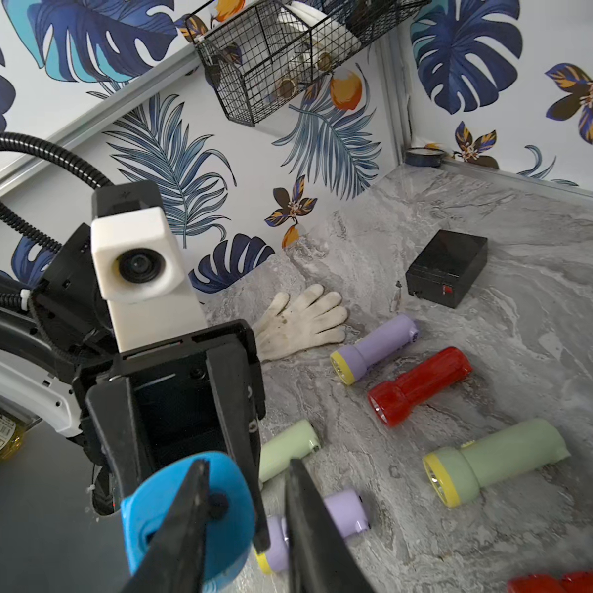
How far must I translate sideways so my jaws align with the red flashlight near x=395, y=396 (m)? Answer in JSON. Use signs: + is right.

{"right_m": 0.170}

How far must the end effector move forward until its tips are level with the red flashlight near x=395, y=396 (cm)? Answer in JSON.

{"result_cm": 24.0}

